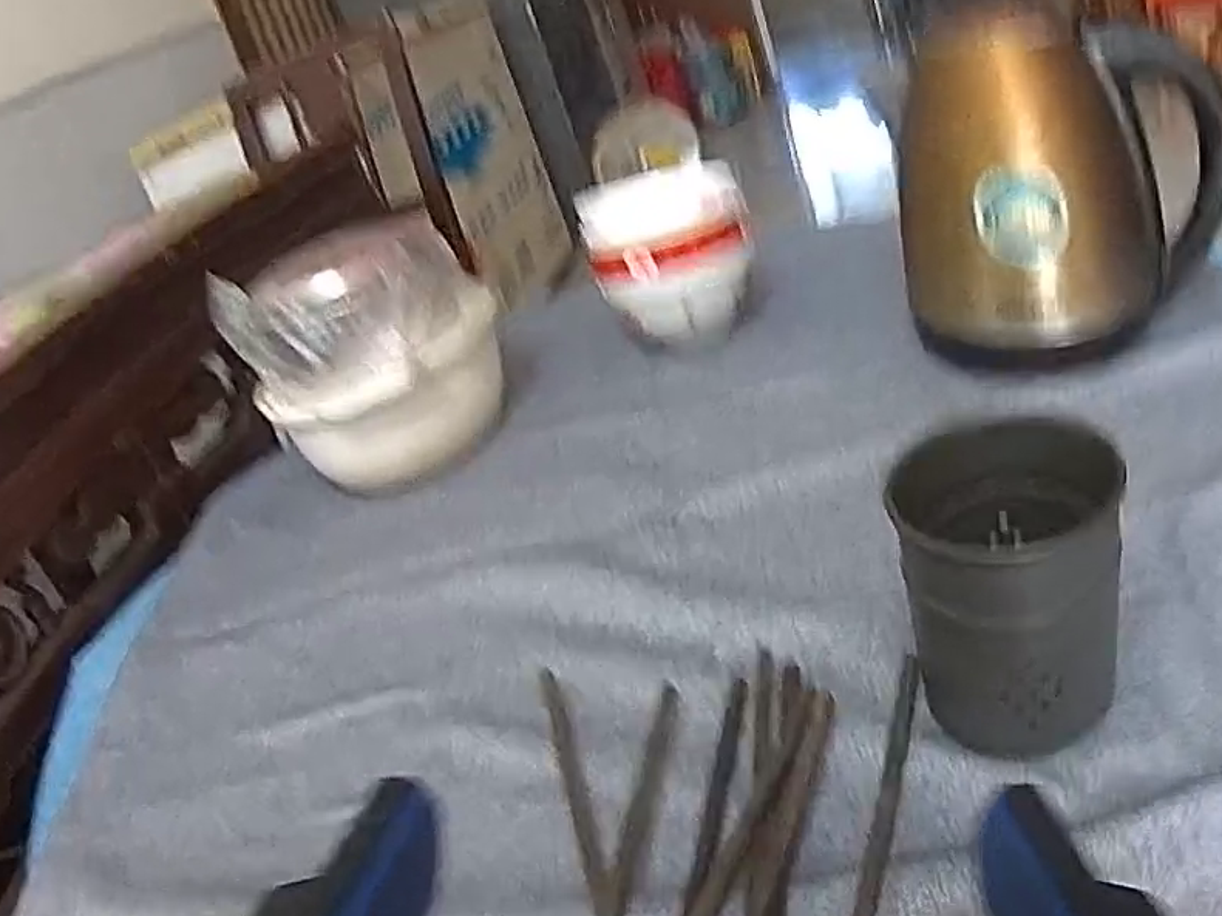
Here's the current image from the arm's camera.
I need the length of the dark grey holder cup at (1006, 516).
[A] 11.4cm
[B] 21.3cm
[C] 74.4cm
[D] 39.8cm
[A]
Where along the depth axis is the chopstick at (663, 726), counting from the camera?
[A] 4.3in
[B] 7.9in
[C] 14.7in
[C]
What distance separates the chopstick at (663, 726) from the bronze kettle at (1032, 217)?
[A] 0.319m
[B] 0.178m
[A]
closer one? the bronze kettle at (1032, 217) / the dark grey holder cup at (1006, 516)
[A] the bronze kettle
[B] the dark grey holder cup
[B]
